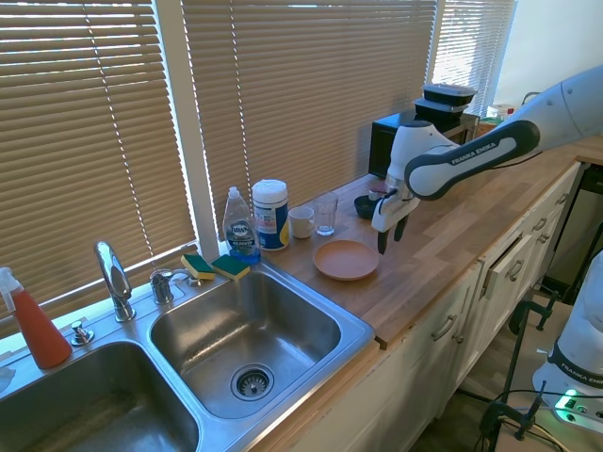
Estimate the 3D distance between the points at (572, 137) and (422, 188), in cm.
26.7
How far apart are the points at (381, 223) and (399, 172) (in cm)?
13.0
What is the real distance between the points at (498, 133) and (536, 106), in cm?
7.4
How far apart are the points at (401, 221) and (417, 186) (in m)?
0.274
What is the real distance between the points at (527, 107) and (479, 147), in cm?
10.3
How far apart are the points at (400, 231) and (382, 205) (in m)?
0.189
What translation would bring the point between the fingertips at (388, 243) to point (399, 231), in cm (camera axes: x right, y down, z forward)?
3.4, -3.4, 0.8
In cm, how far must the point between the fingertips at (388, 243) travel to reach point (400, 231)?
5.0
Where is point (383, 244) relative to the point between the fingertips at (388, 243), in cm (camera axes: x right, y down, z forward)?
-2.5, 0.0, -5.5
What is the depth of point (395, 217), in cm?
96.6
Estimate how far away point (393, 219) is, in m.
0.964
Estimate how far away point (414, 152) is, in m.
0.868
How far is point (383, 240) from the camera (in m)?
1.000
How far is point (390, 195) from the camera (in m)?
0.921
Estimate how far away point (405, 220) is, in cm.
105.4
